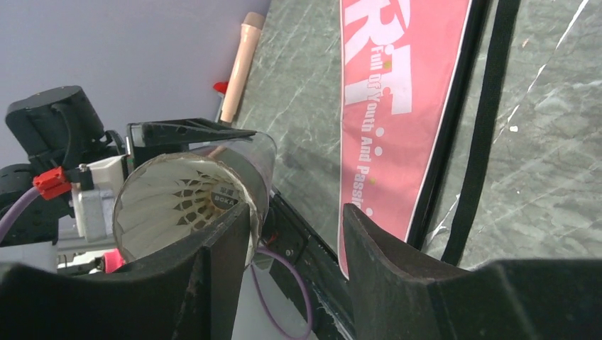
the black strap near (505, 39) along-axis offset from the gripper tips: 0.212 m
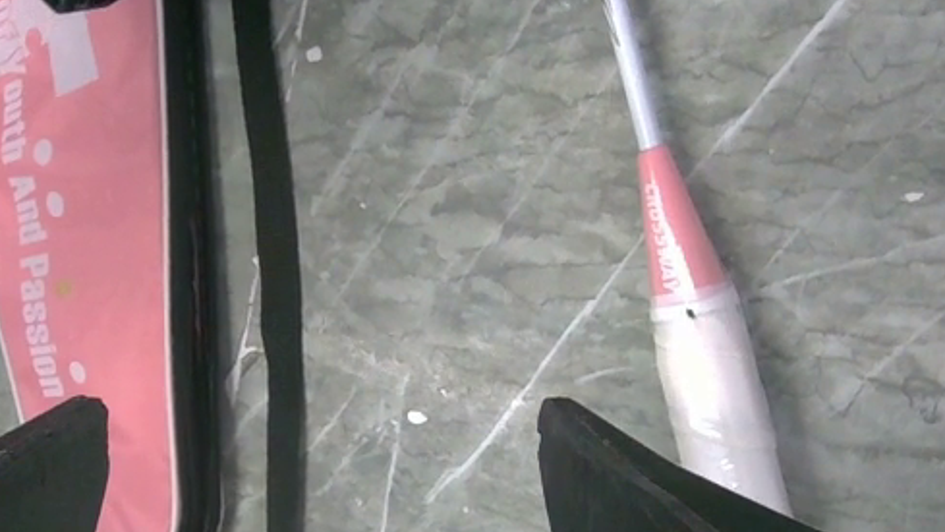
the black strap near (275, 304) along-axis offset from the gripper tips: 0.140 m
